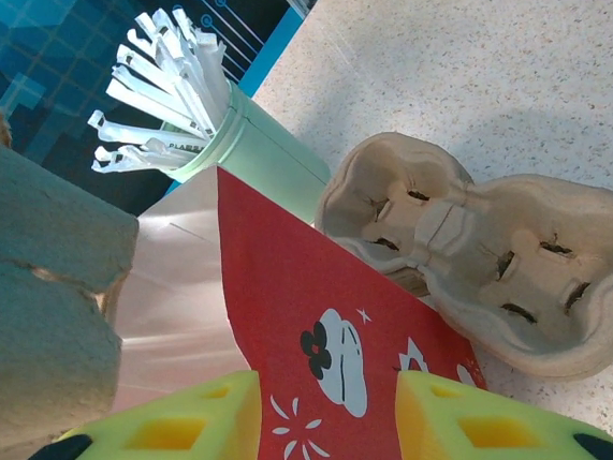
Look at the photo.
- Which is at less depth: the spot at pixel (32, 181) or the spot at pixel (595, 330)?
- the spot at pixel (32, 181)
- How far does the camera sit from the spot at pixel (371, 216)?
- approx. 35 cm
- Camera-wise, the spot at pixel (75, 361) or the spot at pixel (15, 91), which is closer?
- the spot at pixel (75, 361)
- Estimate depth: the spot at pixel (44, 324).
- approx. 9 cm
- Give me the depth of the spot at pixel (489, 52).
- approx. 41 cm
